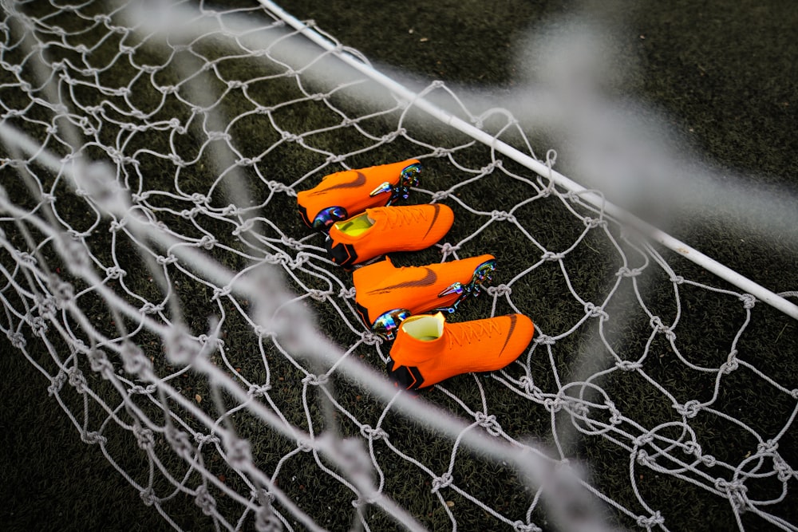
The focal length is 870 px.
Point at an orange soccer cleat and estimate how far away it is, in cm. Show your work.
Location: (455, 348)
Edge pixels: (388, 362), (533, 332)
Span in the image = sqrt((533 - 388)^2 + (362 - 332)^2) = 148 px
Real span: about 27.0 cm
Depth = focal length * real span / span in the image = 870 * 27.0 / 148 = 158.7 cm
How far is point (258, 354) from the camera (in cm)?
166.8
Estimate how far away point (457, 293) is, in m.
1.684
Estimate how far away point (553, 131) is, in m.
2.059
